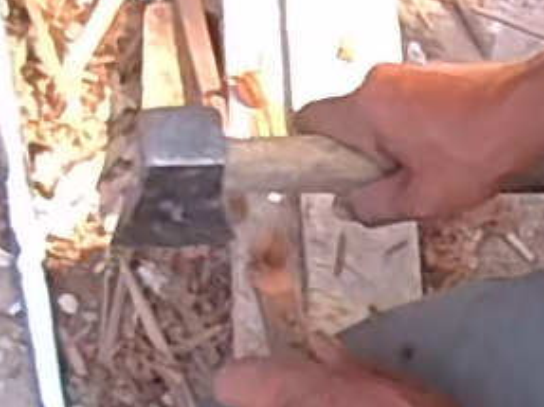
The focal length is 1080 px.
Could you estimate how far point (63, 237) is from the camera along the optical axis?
788 mm

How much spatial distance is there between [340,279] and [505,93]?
23.2 centimetres

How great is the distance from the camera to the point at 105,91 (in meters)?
0.80

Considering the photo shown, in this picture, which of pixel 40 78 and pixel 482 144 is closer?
pixel 482 144

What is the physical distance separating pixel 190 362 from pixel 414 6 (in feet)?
1.01

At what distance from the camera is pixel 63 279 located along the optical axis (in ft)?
2.57

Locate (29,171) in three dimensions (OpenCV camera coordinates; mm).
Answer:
(-172, -23, 793)

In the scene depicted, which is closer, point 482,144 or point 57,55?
point 482,144

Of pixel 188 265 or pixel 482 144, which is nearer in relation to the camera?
pixel 482 144

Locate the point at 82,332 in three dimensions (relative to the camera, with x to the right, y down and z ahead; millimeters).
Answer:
(-130, 89, 773)

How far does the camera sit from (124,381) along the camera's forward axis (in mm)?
759

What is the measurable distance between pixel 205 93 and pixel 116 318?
0.17 metres

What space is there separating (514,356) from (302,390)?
0.11 m

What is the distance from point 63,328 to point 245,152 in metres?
0.31

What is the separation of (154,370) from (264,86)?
0.21 meters

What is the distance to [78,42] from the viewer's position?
80.6 centimetres

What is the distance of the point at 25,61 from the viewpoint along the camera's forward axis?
0.82m

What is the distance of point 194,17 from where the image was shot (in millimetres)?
757

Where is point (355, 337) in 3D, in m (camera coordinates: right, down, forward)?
(0.043, 0.069, 0.555)

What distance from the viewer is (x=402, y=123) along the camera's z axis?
0.49m

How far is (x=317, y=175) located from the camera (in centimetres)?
52.2
